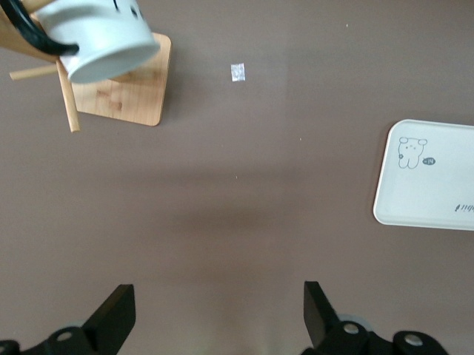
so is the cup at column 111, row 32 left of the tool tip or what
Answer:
yes
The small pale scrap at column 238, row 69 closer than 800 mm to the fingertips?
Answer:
yes
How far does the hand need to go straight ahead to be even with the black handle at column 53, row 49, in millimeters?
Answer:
80 mm
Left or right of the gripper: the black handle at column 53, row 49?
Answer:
left
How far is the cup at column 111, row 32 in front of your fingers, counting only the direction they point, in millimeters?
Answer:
93 mm
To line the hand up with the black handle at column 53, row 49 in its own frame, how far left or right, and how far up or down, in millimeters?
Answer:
left by 140 mm, then up by 162 mm
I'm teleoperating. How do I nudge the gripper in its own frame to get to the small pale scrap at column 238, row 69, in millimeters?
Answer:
right by 7 mm, then up by 233 mm, then forward by 381 mm
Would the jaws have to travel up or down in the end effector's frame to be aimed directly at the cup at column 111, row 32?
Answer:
up
